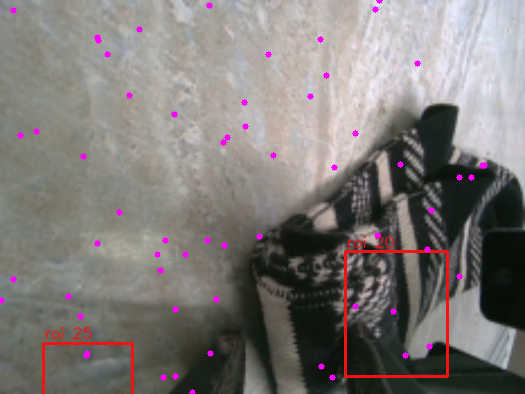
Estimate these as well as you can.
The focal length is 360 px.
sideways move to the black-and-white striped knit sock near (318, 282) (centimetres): 0.6 right
